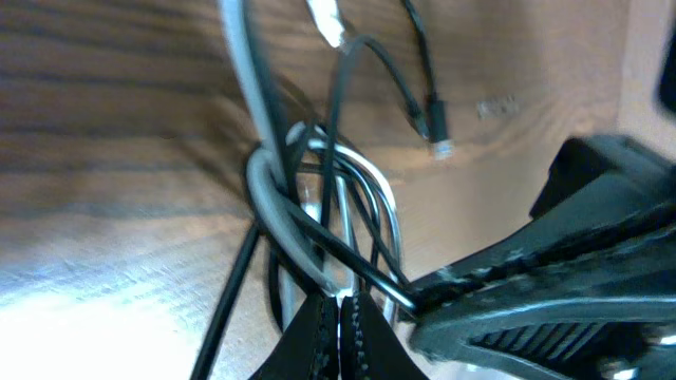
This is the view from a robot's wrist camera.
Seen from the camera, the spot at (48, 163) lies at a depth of 0.105m.
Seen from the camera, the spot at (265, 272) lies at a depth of 0.163m.
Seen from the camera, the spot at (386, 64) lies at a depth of 0.201m.
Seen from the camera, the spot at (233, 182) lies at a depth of 0.147m.
